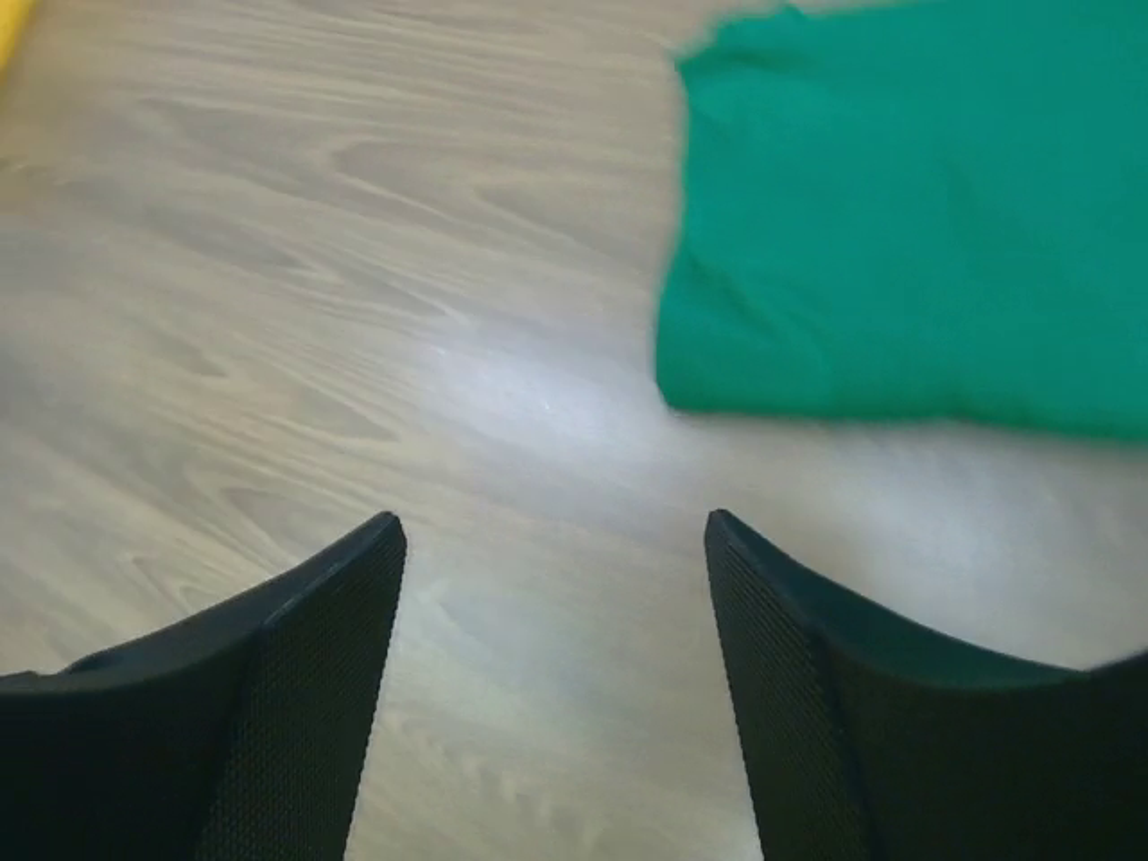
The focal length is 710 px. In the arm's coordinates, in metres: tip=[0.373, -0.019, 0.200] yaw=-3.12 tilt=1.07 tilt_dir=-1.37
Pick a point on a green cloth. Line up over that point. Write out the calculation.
Green cloth: pixel (915, 237)
Where the gripper would land: (692, 544)
Error right in the image: about 0.101 m
Error up in the image: about 0.121 m
Image right, in the arm's axes = (cos(yaw), sin(yaw)) = (cos(-3.12), sin(-3.12)) = (-1.000, -0.022)
Image up, in the arm's axes = (-sin(yaw), cos(yaw)) = (0.022, -1.000)
Move = error right * image right + error up * image up = 0.101 * (-1.000, -0.022) + 0.121 * (0.022, -1.000) = (-0.098, -0.123) m
Goal = tip + move = (0.373, -0.019) + (-0.098, -0.123) = (0.275, -0.142) m
Distance to move = sqrt((-0.098)^2 + (-0.123)^2) = 0.157 m
Lined up before the move (within 0.02 m)? 0.157 >= 0.02, so no
